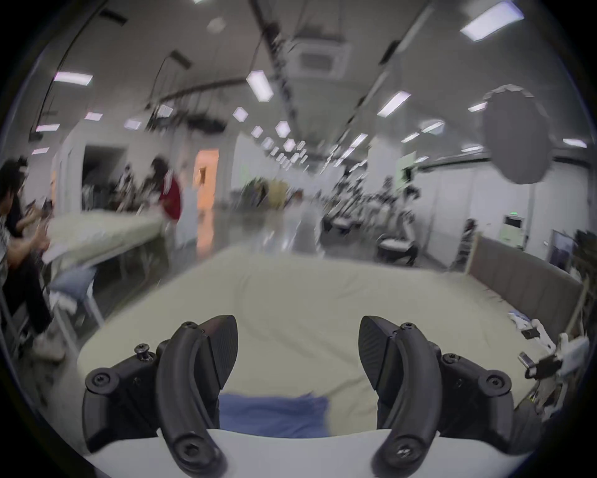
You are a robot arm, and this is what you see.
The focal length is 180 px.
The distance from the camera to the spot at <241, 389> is 0.9 ft.
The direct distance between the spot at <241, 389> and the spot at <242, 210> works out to 22.8 ft.
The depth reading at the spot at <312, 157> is 25.7 ft.
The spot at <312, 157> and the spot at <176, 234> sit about 24.3 ft from each other.
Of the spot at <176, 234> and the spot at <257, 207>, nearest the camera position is the spot at <176, 234>.
